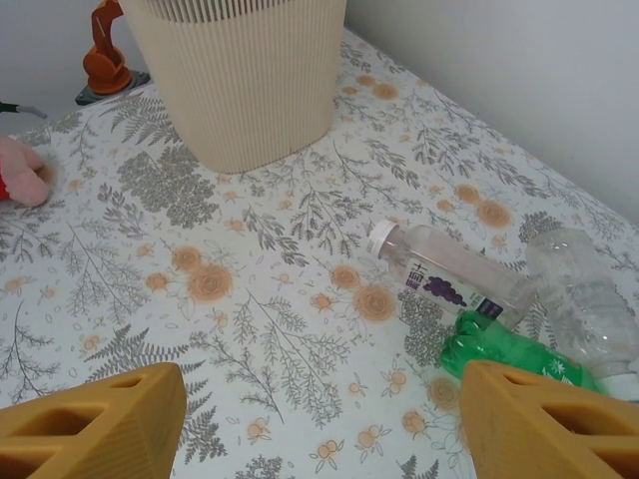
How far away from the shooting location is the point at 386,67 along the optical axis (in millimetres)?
651

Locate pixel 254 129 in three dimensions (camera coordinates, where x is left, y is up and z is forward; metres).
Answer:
(0.078, 0.128, 0.459)

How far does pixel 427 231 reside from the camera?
1.246 ft

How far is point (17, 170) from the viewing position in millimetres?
438

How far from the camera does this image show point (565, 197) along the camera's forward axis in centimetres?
49.5

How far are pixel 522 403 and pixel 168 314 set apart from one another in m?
0.376

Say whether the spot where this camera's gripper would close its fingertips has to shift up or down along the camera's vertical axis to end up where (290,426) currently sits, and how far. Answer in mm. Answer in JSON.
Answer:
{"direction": "down", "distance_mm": 127}

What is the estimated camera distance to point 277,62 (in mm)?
404

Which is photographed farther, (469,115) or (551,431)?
(469,115)

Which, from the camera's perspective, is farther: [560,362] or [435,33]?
[435,33]

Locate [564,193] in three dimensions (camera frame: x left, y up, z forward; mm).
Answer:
(-312, 58, 498)

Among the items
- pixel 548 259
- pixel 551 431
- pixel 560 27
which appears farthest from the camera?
pixel 560 27

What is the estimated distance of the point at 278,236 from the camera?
17.74 inches

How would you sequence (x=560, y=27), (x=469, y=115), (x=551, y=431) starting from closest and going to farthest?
(x=551, y=431) → (x=560, y=27) → (x=469, y=115)

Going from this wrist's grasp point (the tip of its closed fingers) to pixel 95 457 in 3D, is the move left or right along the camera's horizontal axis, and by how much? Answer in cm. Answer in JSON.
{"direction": "left", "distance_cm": 3.5}

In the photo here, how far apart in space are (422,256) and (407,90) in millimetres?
355

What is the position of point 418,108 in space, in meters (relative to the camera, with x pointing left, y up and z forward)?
(-0.148, 0.196, 0.590)

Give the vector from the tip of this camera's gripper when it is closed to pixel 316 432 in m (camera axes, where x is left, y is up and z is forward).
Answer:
(0.004, -0.132, 0.241)

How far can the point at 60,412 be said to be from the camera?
7.1 cm

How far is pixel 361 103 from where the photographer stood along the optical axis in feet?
1.947

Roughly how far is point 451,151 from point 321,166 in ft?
0.593

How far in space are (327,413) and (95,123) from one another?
50.2cm

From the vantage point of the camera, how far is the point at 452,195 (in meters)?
0.492

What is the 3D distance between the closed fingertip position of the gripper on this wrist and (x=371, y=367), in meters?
0.291

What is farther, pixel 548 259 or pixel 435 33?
pixel 435 33

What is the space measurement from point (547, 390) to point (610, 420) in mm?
10

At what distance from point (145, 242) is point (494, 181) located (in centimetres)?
43.6
